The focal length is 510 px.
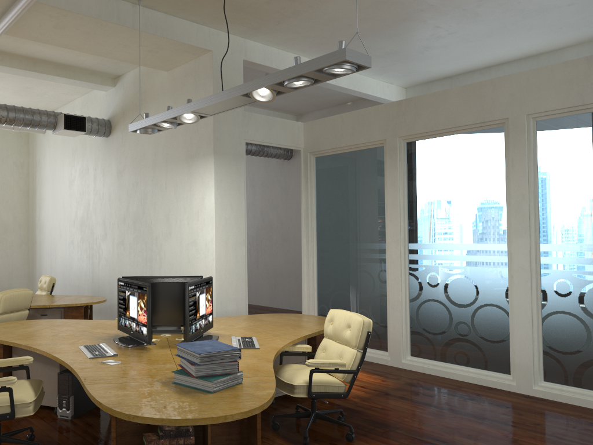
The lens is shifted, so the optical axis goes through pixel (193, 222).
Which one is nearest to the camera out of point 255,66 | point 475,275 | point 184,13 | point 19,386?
point 19,386

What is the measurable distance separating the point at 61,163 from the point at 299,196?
17.3ft

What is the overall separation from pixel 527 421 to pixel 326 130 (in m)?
4.38

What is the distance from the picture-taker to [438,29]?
22.6 feet

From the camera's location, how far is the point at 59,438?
431cm

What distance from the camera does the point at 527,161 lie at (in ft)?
17.8

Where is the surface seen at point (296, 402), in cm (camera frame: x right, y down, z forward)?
(104, 182, 518)

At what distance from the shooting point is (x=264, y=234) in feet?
41.1

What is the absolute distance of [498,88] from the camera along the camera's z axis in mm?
5643

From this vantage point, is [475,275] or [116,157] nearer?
[475,275]

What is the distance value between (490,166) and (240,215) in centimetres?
301

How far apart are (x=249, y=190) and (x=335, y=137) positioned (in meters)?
5.66

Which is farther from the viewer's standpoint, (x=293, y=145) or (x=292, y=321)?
(x=293, y=145)

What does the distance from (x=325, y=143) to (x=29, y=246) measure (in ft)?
25.0

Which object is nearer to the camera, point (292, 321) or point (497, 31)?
point (292, 321)

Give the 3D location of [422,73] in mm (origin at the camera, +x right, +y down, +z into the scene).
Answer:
(3887, -2536, 8734)

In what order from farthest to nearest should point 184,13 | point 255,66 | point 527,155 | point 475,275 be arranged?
point 255,66
point 184,13
point 475,275
point 527,155

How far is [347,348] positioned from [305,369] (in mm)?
419

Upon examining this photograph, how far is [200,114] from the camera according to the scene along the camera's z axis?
16.6 feet

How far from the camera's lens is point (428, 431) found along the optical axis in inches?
173

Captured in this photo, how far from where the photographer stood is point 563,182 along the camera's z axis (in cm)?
522

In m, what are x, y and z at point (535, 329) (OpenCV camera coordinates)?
(3.56, 1.12, 5.35)

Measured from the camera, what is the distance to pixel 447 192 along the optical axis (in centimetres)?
615
